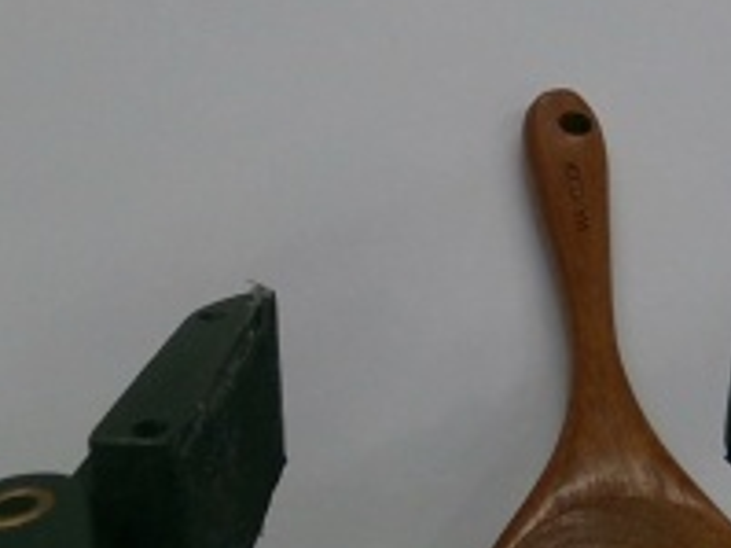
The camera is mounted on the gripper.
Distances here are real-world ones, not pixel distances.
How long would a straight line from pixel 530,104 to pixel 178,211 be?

112 millimeters

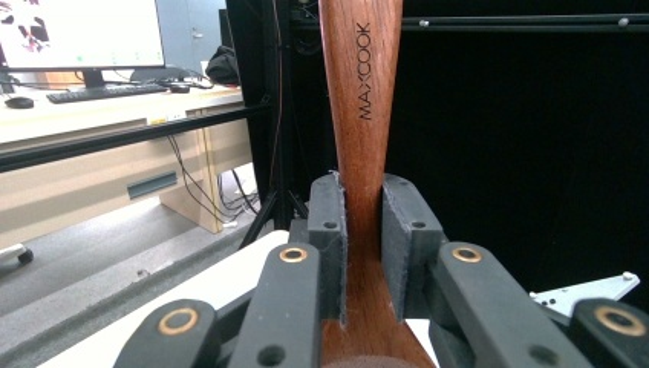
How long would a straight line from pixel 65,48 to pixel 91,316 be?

1075 millimeters

